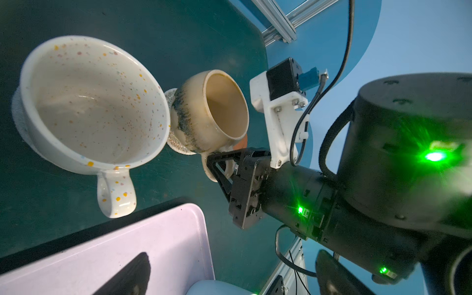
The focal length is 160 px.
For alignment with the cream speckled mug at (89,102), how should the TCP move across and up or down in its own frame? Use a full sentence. The alignment correction needed for the cream speckled mug at (89,102) in the gripper's own frame is 0.157 m to the left and 0.062 m up.
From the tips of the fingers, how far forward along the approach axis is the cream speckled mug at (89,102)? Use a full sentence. Moving straight along its axis, the tool tip reaches the level of the cream speckled mug at (89,102) after 0.133 m.
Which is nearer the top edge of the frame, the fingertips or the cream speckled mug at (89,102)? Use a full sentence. The cream speckled mug at (89,102) is nearer the top of the frame than the fingertips.
